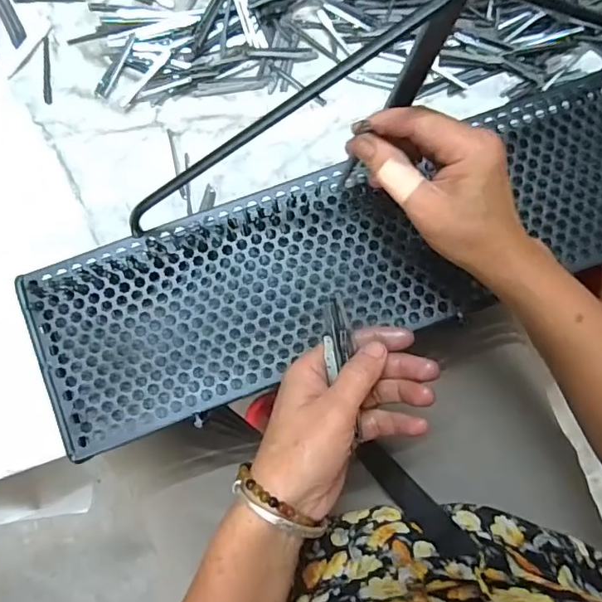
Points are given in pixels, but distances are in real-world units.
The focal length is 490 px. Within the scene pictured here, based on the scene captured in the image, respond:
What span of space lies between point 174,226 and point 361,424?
0.200m

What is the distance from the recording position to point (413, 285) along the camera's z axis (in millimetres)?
378

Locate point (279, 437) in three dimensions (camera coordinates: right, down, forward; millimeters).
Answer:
(-13, 78, 284)

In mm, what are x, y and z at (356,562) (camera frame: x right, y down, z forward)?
(41, 200, 387)

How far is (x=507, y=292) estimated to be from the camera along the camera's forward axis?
31.6 centimetres

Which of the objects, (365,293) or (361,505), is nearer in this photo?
(365,293)

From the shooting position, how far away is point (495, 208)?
296 mm

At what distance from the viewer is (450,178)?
295 millimetres

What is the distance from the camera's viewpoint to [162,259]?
14.60 inches

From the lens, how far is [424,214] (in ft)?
1.008

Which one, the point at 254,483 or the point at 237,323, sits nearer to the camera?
the point at 254,483

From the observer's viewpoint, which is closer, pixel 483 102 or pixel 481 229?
pixel 481 229

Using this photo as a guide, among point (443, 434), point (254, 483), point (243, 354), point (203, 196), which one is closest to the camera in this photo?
point (254, 483)

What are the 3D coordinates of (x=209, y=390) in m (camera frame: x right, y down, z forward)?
(-0.068, 0.066, 0.363)

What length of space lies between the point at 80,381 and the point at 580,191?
40.8 cm

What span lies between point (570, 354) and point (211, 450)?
0.346 m

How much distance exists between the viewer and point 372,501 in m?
0.478

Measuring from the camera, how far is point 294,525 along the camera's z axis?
27.4 cm

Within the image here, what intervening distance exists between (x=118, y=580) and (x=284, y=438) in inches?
36.03

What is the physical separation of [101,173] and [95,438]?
0.770 ft

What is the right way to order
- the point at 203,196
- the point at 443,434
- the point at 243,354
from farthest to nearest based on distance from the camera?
1. the point at 443,434
2. the point at 203,196
3. the point at 243,354

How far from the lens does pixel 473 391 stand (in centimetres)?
49.6

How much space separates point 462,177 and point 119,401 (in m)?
0.279
